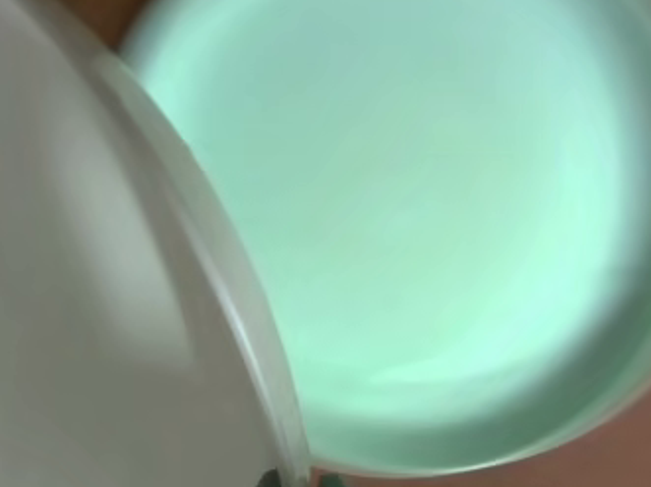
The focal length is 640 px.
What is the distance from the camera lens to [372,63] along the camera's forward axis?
0.211 m

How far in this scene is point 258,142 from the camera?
8.90 inches

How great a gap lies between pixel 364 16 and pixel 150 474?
0.521 feet

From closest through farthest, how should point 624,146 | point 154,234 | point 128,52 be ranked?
point 154,234 < point 624,146 < point 128,52

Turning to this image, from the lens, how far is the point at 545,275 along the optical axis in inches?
8.55

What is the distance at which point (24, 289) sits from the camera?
92 millimetres

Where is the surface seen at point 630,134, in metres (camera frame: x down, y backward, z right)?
(-0.033, -0.201, 0.093)

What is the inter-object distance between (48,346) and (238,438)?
3.2 cm

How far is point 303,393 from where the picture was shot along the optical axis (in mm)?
248

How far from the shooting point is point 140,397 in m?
0.094

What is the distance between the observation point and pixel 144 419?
0.315 feet

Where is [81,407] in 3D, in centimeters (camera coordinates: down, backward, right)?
(2.6, -9.8, -3.9)

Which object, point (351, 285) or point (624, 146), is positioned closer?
point (624, 146)

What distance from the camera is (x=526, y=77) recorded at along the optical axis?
20.3 cm

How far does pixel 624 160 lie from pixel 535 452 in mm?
109

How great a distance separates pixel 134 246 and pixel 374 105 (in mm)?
144
